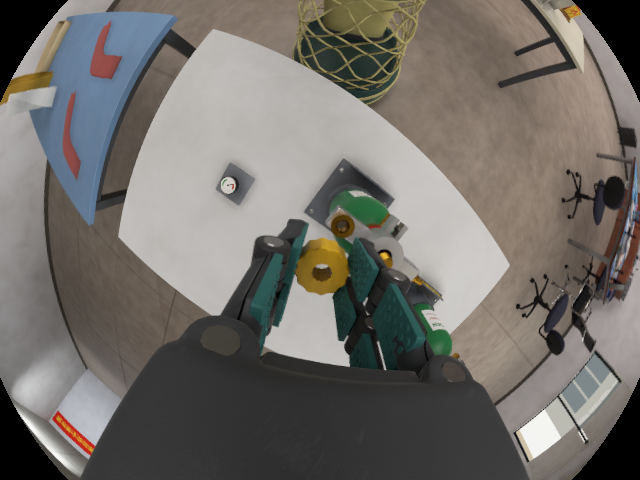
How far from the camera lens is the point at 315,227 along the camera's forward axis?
0.451 m

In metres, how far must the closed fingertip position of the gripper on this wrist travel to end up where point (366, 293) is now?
0.036

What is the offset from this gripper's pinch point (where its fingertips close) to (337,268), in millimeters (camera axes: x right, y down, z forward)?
(10, -4, 0)

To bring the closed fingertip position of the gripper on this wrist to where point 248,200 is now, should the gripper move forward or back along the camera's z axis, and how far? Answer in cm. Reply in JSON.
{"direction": "forward", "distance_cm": 30.5}

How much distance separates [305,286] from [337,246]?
0.107 ft

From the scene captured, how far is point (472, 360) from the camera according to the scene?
1.714 meters

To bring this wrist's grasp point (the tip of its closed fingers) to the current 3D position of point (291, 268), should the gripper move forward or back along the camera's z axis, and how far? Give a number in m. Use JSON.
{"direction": "back", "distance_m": 0.032}

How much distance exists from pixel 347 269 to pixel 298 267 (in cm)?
3.0

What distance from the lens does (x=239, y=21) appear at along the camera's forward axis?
0.756 metres

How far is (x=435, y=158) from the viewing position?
1067mm

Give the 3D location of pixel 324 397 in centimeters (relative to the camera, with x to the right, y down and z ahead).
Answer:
(0.1, 2.6, 2.8)

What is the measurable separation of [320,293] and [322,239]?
0.116 ft

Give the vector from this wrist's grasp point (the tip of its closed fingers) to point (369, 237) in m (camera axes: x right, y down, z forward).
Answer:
(0.045, -0.024, 0.062)

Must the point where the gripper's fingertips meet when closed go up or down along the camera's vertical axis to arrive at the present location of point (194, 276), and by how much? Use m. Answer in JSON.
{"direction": "down", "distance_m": 0.078}

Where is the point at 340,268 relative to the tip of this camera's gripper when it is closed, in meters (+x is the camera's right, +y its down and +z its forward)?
(0.012, -0.004, 0.000)

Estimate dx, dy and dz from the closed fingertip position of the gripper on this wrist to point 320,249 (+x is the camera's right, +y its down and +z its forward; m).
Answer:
(-0.001, -0.016, -0.004)

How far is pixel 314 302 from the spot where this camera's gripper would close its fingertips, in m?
0.412

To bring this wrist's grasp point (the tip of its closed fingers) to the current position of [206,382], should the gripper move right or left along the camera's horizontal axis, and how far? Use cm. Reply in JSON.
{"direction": "left", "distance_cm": 1.8}

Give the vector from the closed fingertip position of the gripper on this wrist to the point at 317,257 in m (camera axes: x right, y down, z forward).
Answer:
(-0.002, -0.011, -0.002)

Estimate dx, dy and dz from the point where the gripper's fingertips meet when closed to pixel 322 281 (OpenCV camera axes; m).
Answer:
(0.001, 0.005, 0.004)
